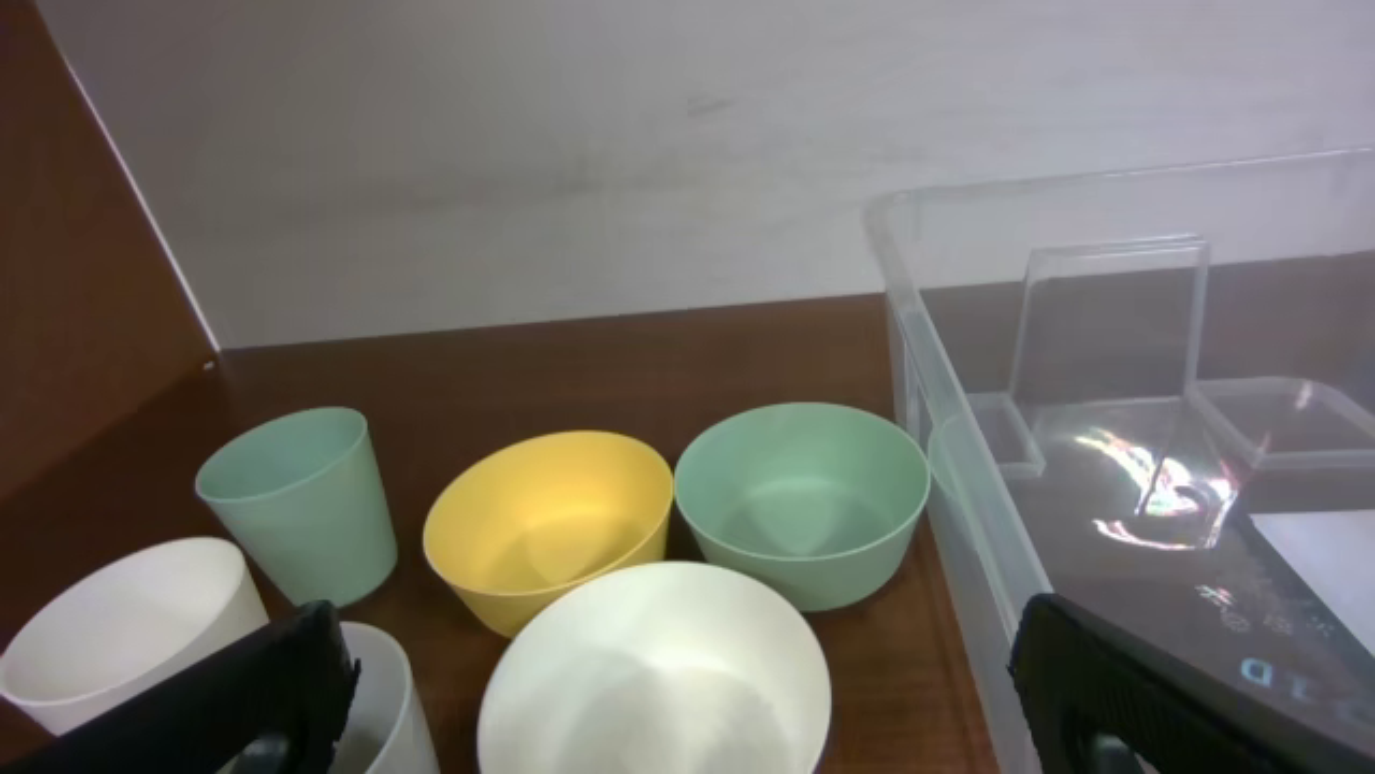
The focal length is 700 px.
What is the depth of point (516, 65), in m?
0.548
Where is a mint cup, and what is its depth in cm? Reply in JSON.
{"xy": [804, 476], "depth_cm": 38.8}
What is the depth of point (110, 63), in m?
0.576
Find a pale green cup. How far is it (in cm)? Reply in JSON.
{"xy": [316, 545], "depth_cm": 32.3}
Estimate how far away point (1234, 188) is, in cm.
36.3
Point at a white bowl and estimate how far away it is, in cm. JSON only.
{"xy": [660, 678], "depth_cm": 28.4}
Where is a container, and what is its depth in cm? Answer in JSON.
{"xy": [1133, 310], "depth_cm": 39.6}
